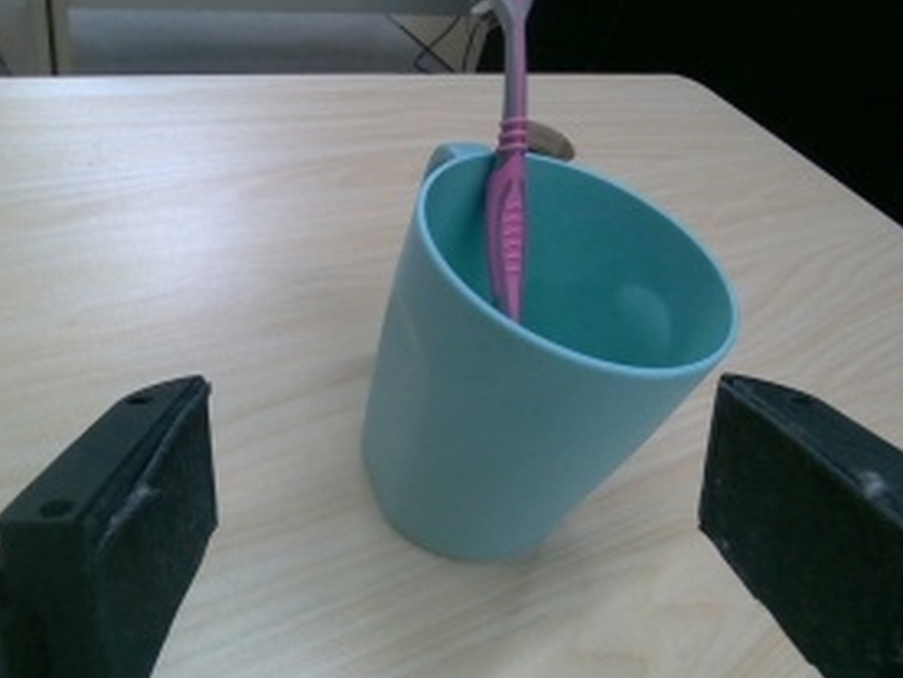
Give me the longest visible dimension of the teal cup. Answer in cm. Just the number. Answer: 12.0
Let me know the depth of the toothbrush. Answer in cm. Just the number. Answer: 20.5
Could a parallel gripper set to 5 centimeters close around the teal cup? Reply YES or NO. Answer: NO
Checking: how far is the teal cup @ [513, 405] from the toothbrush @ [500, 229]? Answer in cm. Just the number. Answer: 6.3
